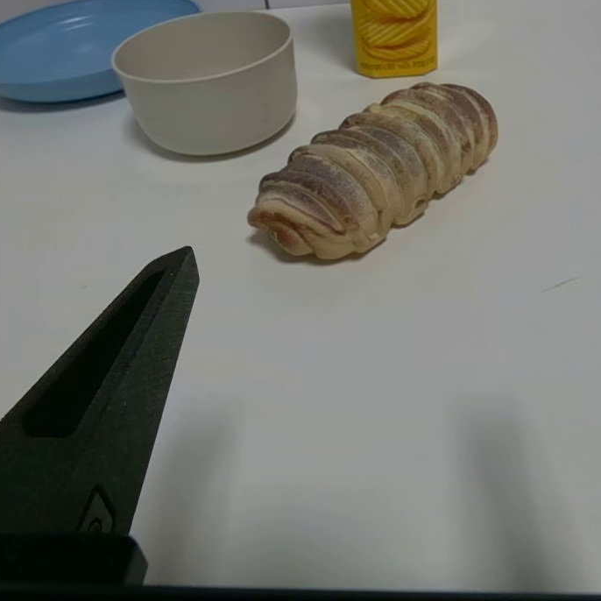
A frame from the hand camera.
Tell me which of the striped bread roll and the beige bowl sits nearer to the lens. Tell me briefly.
Answer: The striped bread roll is closest.
width check, the striped bread roll vs 5 inches: is it wider
Answer: no
Ignore everything else; how wide is the beige bowl? Tell me briefly.
Answer: Just about 4.0 inches.
Find the distance between the blue plate and the camera. Tell me briefly.
Answer: It's about 20.8 inches away.
